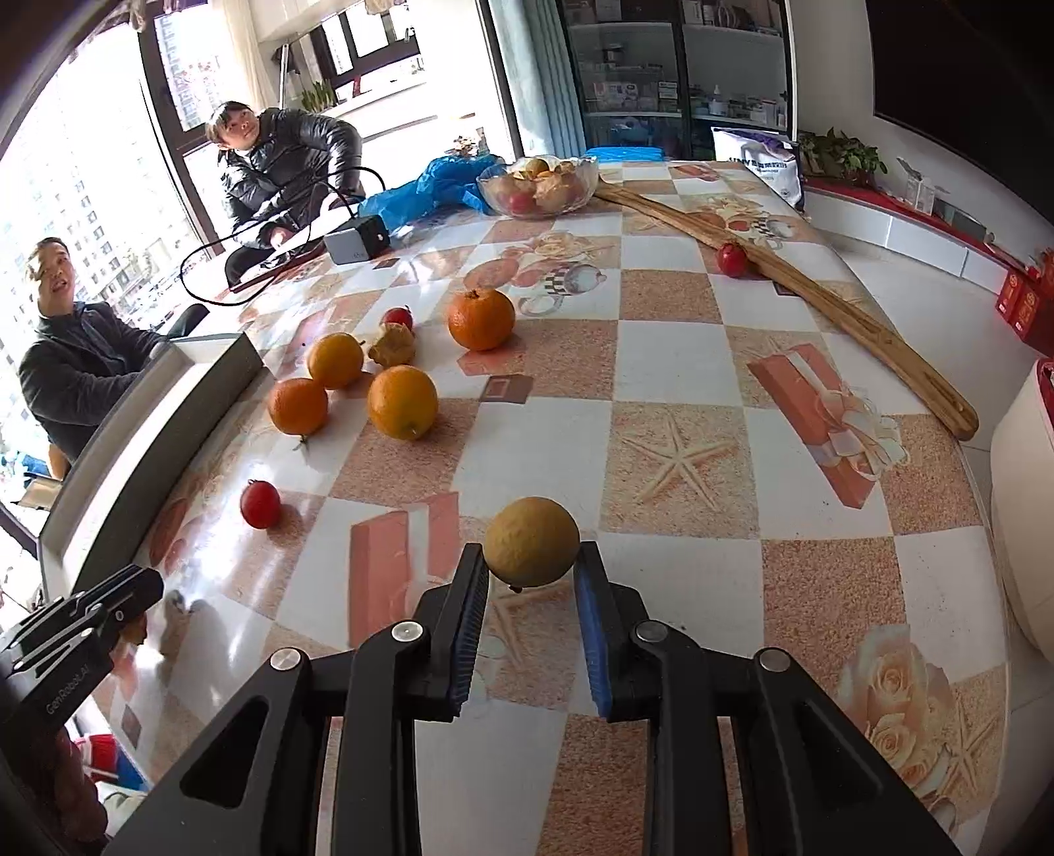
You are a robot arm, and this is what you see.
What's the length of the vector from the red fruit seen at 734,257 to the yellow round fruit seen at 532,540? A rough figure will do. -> Roughly 0.23 m
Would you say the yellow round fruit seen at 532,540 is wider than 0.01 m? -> Yes
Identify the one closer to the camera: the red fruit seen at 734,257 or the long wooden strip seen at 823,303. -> The long wooden strip
